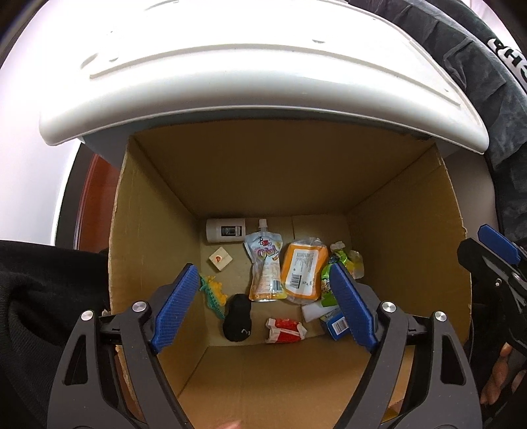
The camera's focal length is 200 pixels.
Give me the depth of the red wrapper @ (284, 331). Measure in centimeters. About 35 centimeters.
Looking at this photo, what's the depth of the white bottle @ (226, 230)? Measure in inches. About 15 inches.
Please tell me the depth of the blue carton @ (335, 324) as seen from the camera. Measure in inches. About 13 inches.
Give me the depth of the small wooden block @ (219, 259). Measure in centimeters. About 39 centimeters.
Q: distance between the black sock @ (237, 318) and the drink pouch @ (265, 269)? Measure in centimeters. About 11 centimeters.
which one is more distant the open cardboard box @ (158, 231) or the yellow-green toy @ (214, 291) The yellow-green toy.
